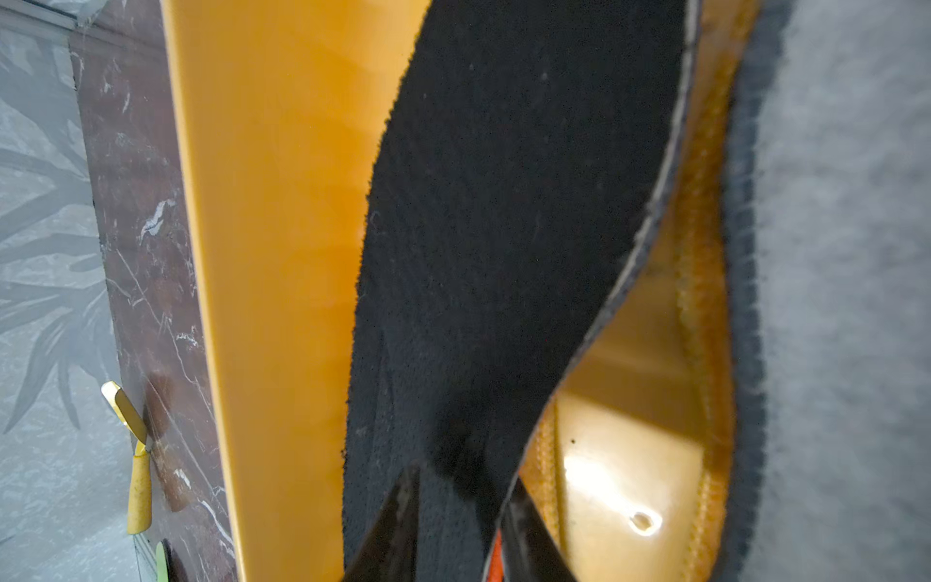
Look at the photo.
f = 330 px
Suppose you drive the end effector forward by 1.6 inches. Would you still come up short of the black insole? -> No
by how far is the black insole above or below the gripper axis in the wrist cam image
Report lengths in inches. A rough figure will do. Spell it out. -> Up three inches
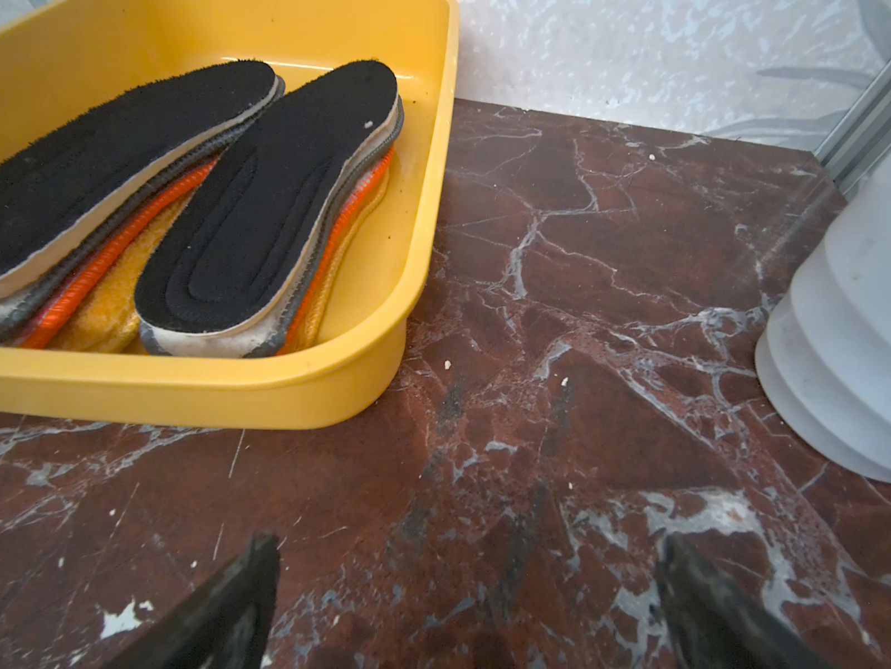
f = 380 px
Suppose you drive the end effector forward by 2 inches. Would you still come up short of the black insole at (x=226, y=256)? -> Yes
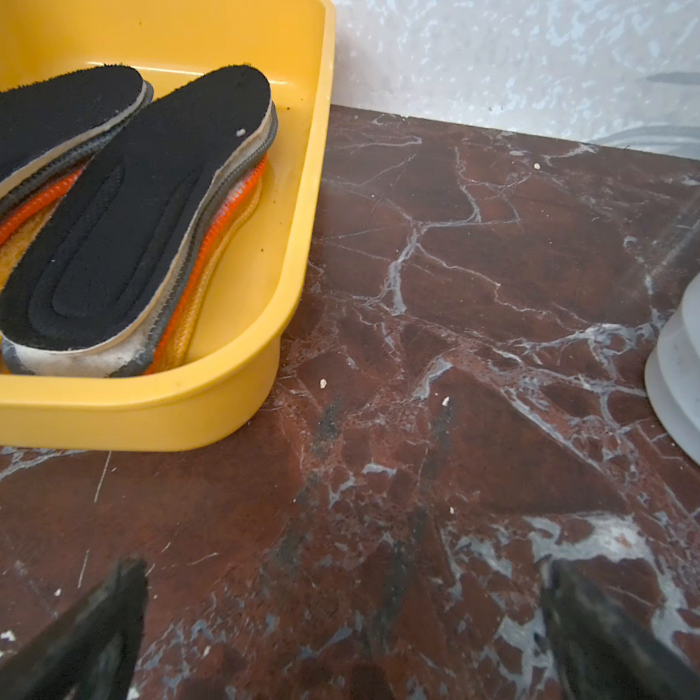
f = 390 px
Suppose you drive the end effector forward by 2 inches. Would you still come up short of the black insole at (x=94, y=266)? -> Yes
